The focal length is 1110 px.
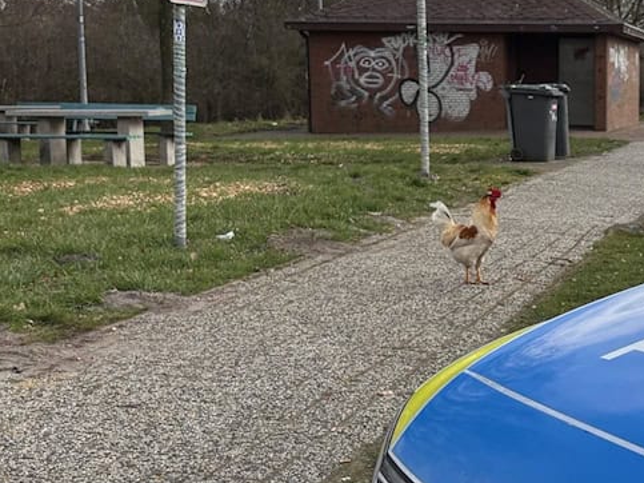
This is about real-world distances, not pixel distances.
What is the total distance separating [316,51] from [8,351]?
24762mm

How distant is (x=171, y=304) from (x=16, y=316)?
1.05 metres

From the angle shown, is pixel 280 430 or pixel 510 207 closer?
pixel 280 430

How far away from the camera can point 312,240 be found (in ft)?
32.5

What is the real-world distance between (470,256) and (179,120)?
287 centimetres

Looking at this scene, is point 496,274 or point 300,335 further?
point 496,274

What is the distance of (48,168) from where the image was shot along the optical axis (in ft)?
55.8

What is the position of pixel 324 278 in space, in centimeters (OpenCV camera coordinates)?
(2, 27, 828)

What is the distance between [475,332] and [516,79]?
25.7m

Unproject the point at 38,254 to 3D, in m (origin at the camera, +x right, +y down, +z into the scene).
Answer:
(-2.15, 0.10, 8.63)

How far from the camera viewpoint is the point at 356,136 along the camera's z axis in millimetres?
28416

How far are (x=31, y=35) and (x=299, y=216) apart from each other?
113ft

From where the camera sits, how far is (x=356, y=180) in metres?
14.4

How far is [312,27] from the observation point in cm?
2973

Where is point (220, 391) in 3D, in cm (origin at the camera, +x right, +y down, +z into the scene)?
(-48, 71, 529)

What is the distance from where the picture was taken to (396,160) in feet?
60.5

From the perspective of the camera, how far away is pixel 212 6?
4467 cm

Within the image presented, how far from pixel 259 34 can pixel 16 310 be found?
124 ft

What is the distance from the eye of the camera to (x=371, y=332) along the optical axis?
21.3ft

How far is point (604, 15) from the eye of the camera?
30143 millimetres

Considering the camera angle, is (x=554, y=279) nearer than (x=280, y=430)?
No

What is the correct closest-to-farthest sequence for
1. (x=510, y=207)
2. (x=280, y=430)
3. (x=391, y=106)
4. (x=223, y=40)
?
(x=280, y=430) → (x=510, y=207) → (x=391, y=106) → (x=223, y=40)

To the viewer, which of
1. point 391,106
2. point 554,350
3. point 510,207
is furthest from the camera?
point 391,106
